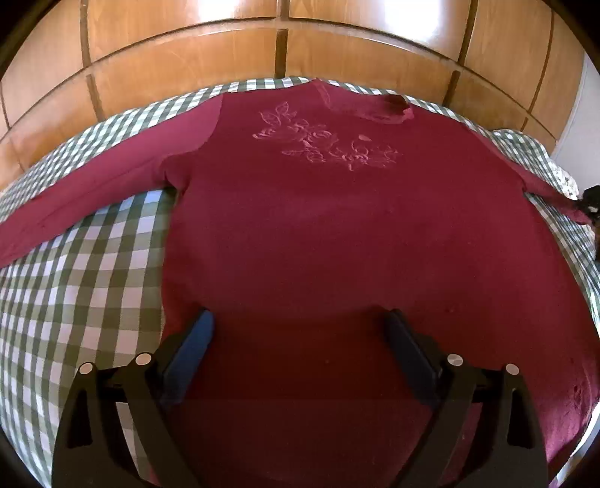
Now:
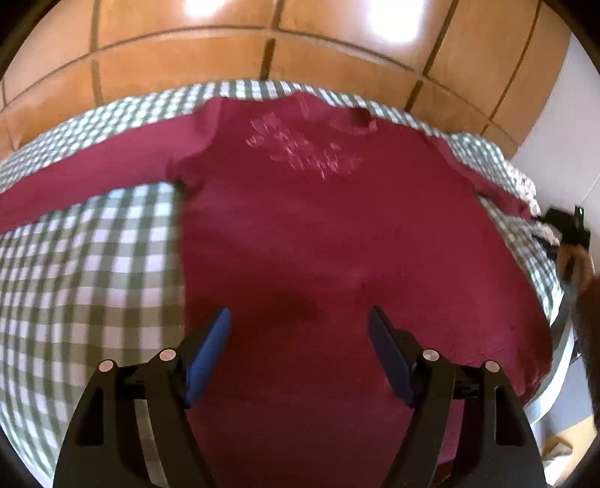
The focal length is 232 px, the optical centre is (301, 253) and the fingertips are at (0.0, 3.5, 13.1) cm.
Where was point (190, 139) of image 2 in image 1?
[187, 139]
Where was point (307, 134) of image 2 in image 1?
[329, 125]
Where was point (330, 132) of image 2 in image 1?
[357, 122]
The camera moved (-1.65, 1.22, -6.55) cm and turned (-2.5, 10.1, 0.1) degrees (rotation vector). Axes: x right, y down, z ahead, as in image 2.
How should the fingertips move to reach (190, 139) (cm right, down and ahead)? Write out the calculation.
In image 1: (187, 139)
Lens distortion: large, but it mostly cancels out here
Corrected for the turn = (187, 139) rotated by (2.5, -10.1, -0.1) degrees = (127, 112)
Shift in x = 127 - 190 = -63 px
Pixels from centre = 127 - 301 = -174 px
Depth = (focal length * move right - pixels from centre * move ahead) / shift = (232 * (-1.65) - (-174) * (-6.55)) / (-63) = (-382.8 - 1139.7) / (-63) = -1522.5 / (-63) = 24.2 cm
Right of the camera ≈ -14.0 cm
Down from the camera ≈ -14.3 cm
Offset = (right, down, depth) - fingertips = (-14.0, -14.3, 24.2) - (0.0, 3.5, 13.1) = (-14.0, -17.8, 11.1) cm
Between the fingers? no
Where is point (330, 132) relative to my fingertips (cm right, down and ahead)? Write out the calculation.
In image 1: (357, 122)
Lens distortion: too large to triangulate
Depth by eye ≈ 29.2 cm
Right of the camera ≈ 4.1 cm
Down from the camera ≈ -16.9 cm
Offset = (right, down, depth) - fingertips = (4.1, -16.9, 29.2) - (0.0, 3.5, 13.1) = (4.1, -20.4, 16.1) cm
Between the fingers? no
